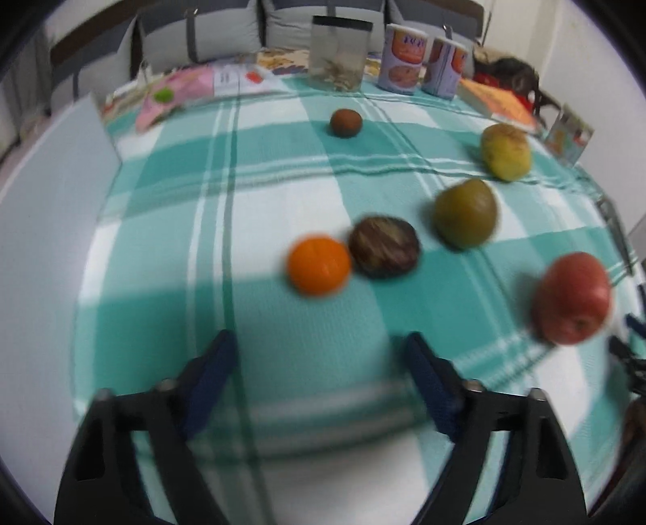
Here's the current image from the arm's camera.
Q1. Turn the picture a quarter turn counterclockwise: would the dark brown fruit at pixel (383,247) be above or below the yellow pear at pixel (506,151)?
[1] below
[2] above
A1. [1] below

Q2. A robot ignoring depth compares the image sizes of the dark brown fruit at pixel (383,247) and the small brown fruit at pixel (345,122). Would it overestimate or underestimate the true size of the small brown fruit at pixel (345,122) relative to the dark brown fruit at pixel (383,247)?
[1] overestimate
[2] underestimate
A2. [2] underestimate

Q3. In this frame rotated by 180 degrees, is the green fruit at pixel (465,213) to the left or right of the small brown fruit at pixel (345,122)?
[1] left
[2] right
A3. [1] left

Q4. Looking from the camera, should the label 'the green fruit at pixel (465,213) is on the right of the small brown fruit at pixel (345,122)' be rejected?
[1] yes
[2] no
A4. [2] no

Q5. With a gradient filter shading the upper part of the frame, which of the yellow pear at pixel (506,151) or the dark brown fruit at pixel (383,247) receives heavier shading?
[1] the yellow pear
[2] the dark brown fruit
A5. [1] the yellow pear

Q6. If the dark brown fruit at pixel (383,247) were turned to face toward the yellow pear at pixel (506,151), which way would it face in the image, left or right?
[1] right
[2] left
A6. [1] right

